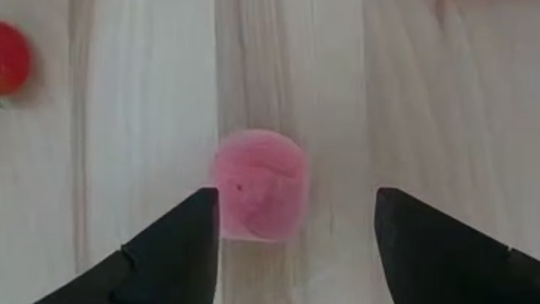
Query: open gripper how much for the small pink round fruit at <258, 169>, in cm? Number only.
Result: 2.5
